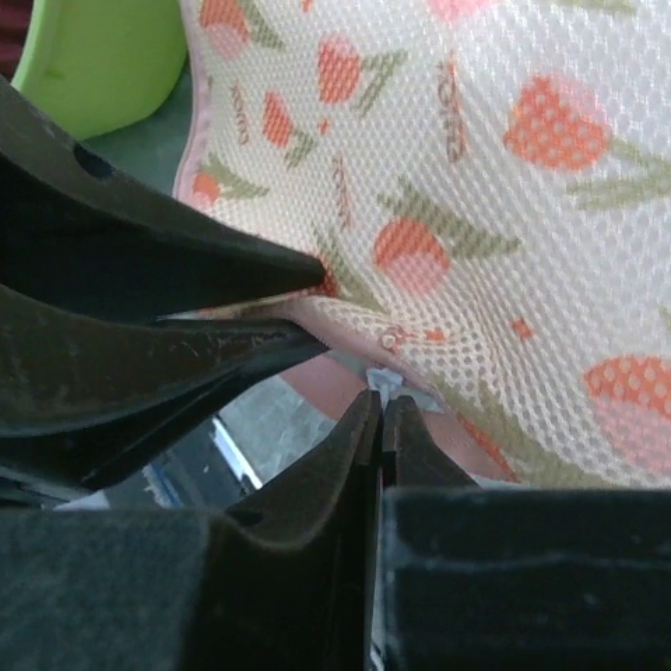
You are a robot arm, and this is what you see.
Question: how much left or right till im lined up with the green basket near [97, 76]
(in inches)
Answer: 5.4 left

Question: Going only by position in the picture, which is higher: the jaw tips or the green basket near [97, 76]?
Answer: the green basket near [97, 76]

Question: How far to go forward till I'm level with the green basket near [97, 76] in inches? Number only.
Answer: 7.1

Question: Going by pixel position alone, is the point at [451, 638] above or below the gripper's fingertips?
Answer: below

